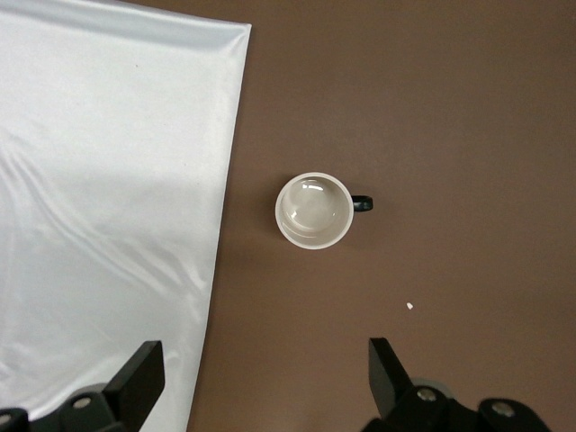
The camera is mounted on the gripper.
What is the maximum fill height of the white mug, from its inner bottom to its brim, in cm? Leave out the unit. 8.5
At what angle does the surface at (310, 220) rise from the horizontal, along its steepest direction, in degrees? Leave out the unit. 3
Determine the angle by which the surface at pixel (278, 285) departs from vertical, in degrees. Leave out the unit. 90
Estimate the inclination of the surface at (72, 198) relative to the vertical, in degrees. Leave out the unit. 89
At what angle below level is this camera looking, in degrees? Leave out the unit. 82
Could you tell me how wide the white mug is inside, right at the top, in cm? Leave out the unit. 8.6
